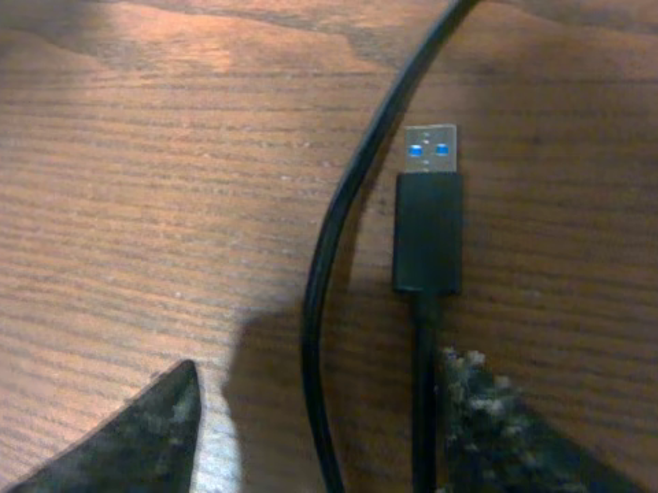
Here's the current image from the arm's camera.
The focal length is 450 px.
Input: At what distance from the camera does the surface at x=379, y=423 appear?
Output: Around 10.0 cm.
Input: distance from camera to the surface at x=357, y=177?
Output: Around 11.2 cm.
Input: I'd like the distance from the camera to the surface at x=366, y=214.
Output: Around 11.0 cm.
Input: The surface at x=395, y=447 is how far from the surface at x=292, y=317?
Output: Around 3.7 cm.
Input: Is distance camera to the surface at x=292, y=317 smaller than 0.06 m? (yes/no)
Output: No.
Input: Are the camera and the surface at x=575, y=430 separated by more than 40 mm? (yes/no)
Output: Yes.
